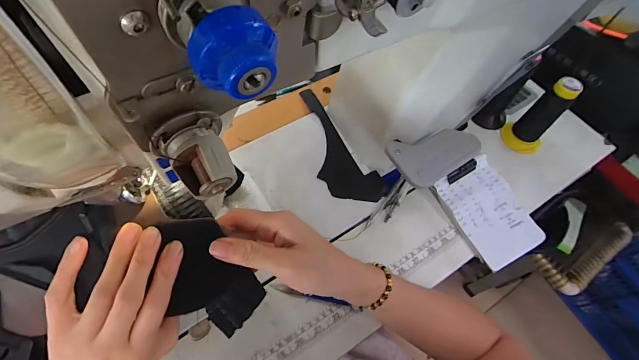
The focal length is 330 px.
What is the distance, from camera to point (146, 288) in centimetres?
22.7

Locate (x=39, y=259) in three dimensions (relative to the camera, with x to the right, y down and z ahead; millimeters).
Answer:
(-191, 55, 228)

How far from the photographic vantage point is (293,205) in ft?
1.51

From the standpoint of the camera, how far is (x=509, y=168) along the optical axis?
22.40 inches

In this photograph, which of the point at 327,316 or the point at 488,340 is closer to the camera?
the point at 488,340

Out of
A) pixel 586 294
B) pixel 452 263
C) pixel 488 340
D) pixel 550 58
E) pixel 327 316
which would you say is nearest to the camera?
pixel 488 340

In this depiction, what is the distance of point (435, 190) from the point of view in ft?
1.59

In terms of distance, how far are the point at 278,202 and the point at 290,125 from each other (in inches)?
4.84

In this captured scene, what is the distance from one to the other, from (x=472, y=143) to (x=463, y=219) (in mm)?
113

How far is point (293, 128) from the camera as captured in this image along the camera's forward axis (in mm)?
498

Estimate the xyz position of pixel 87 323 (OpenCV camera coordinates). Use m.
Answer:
(-0.153, 0.094, 0.220)

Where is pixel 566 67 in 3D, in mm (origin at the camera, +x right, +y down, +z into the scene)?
(443, -201, 597)

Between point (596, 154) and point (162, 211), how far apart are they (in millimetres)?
743

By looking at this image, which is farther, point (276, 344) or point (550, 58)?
point (550, 58)

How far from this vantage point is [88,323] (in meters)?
0.22

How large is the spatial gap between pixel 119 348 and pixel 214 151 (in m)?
0.18

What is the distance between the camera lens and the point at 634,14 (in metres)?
0.51

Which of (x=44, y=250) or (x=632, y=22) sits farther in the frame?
(x=632, y=22)

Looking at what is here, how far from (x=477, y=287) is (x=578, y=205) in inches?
22.32

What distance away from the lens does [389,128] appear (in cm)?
40.2

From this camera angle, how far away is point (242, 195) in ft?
1.46

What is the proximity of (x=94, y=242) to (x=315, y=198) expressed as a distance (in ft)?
0.92

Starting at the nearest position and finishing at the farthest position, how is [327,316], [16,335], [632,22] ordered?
[16,335]
[327,316]
[632,22]
